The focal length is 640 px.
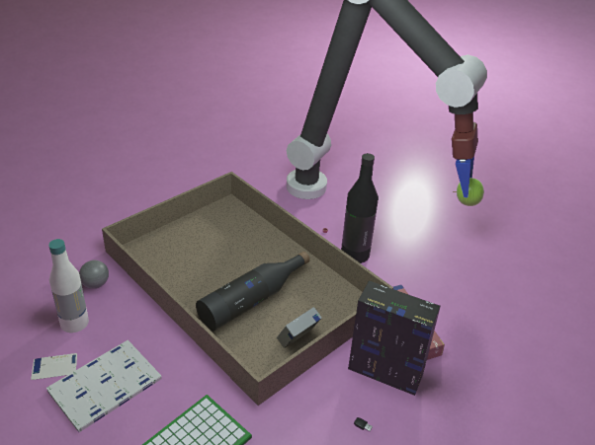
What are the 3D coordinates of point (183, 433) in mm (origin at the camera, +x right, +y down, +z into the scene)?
(-213, 395, 1226)

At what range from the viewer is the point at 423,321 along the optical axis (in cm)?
121.4

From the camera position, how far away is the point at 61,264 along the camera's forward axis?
1.32 m

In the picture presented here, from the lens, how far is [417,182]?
193.8 centimetres

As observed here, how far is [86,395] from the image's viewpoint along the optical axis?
1290mm

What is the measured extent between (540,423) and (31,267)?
1200 millimetres

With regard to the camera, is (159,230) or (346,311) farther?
(159,230)

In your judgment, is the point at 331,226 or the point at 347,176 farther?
the point at 347,176

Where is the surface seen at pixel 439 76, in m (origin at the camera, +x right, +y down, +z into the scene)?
(0.321, -0.330, 1.433)

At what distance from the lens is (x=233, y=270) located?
5.231 ft

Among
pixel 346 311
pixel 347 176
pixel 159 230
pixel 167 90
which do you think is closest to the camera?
pixel 346 311

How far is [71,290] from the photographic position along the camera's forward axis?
135.2 cm

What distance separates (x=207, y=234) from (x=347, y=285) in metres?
0.40

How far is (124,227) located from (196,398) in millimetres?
519

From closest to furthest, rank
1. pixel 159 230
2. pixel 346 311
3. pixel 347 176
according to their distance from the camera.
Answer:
pixel 346 311, pixel 159 230, pixel 347 176

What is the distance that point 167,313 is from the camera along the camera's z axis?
1.48 metres

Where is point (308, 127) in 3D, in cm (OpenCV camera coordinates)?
(3.1, -25.5, 171.6)

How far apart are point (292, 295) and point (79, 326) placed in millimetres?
479

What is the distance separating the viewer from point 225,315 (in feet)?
4.63

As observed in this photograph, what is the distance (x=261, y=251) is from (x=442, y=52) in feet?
2.17

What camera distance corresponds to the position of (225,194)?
1.83 m

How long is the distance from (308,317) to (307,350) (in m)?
0.09
